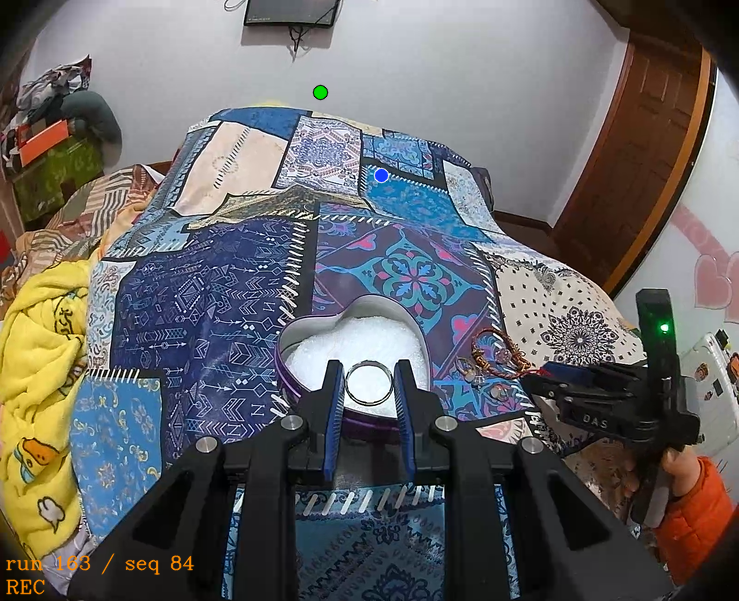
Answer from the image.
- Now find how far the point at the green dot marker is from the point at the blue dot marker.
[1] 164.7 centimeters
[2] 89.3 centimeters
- [2]
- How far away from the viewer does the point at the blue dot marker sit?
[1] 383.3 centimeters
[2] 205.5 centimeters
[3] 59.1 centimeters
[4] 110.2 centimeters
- [3]
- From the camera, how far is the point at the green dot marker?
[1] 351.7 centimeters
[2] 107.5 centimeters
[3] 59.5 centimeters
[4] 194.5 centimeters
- [2]
